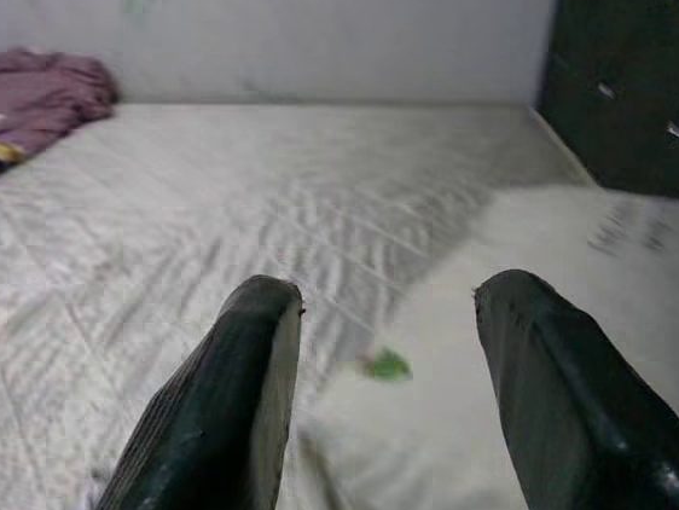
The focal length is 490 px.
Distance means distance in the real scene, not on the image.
[request] Can you measure point column 407, row 479 to point column 675, row 245?
[reply] Approximately 0.400 meters
[request] Can you measure point column 45, row 213 to point column 418, row 251?
[reply] Approximately 0.718 meters
[request] Can you measure point column 318, row 318 to point column 499, row 313?
[reply] Approximately 0.598 meters
[request] I need to know which is nearer the camera, point column 318, row 318 or point column 407, row 479.
[reply] Point column 407, row 479
[request] What distance separates point column 499, row 313 from the camera?
[reply] Approximately 0.094 meters
[request] Are the camera and point column 45, row 213 separated by more than 1.5 meters?
[reply] No
